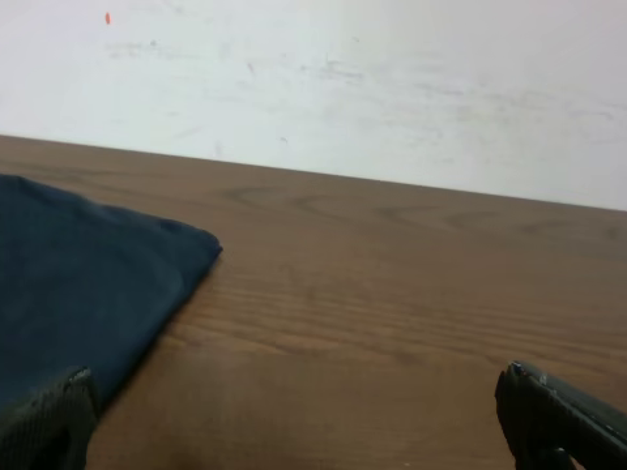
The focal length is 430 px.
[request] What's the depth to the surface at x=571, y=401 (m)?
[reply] about 0.075m
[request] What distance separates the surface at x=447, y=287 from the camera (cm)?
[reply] about 42.4cm
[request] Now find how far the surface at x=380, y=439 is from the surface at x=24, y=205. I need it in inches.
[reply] about 13.8in
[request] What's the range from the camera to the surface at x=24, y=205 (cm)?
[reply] about 36.6cm
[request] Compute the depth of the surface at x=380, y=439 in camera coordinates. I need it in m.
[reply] about 0.271m
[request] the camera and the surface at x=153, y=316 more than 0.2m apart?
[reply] yes
